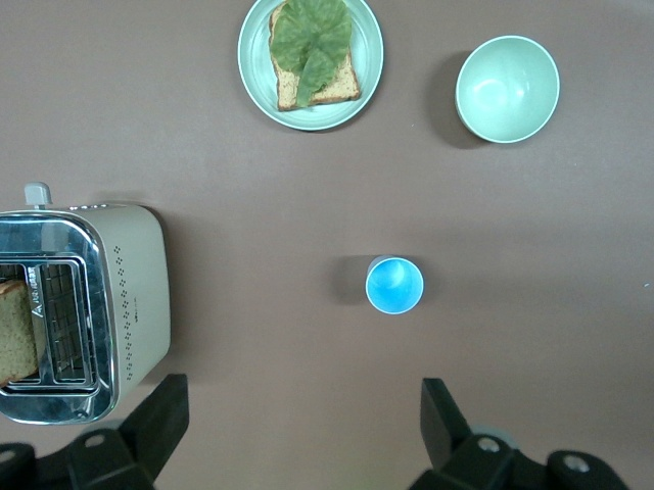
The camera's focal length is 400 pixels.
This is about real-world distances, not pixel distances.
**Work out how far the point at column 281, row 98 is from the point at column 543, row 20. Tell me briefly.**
38.4 centimetres or so.

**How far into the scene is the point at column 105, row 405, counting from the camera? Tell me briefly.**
Somewhere near 46.6 centimetres.

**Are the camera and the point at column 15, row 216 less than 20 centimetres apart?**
Nope

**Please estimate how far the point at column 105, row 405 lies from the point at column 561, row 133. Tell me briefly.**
Straight line: 71.1 centimetres.

